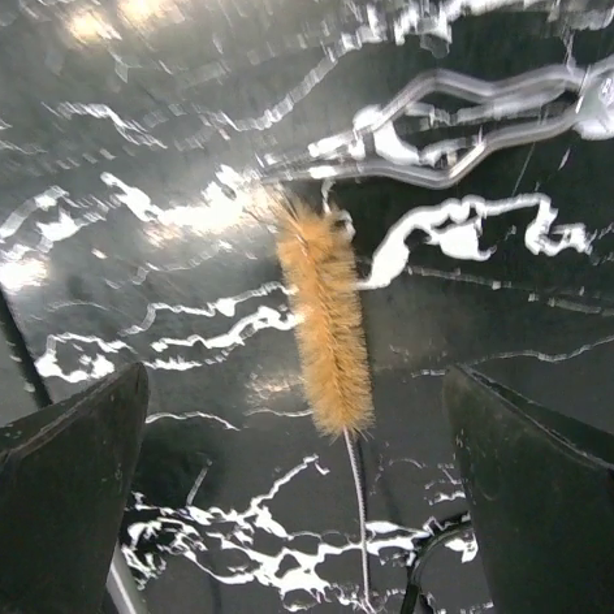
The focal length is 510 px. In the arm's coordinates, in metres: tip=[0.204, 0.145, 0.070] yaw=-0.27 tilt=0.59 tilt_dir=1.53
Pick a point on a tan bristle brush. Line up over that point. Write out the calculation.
Tan bristle brush: pixel (315, 253)
Going straight down, the gripper lands at: (312, 321)
Error right in the image ≈ 0.001 m
Error up in the image ≈ 0.026 m
Image right, in the arm's axes = (cos(yaw), sin(yaw)) = (cos(-0.27), sin(-0.27)) = (0.964, -0.267)
Image up, in the arm's axes = (-sin(yaw), cos(yaw)) = (0.267, 0.964)
Move = error right × image right + error up × image up = 0.001 × (0.964, -0.267) + 0.026 × (0.267, 0.964) = (0.008, 0.025) m
New position = tip + move = (0.204, 0.145) + (0.008, 0.025) = (0.212, 0.170) m
Distance to move = √(0.008² + 0.025²) = 0.026 m
Lined up already (within 0.02 m)? 0.026 ≥ 0.02, so no
